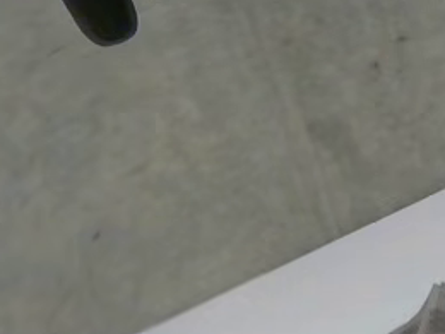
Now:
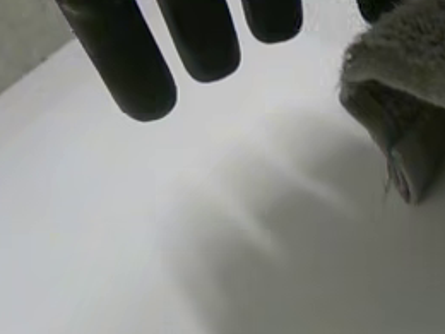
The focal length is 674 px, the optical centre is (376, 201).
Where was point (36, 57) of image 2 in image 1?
out of view
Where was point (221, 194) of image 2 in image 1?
out of view
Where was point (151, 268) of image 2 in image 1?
out of view
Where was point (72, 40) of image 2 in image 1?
[152, 327]
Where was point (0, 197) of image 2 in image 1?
out of view
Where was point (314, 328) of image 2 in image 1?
out of view
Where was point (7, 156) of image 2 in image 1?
out of view
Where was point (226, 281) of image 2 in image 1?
out of view
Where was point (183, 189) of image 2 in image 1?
out of view
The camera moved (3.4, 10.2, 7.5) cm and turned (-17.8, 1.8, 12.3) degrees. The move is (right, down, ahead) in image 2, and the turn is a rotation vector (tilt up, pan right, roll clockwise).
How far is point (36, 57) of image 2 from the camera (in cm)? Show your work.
Match in image 1: out of view, so can't triangulate
Depth ~ 55.5 cm
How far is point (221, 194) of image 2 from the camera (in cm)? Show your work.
Match in image 1: out of view, so can't triangulate
Depth ~ 33.7 cm
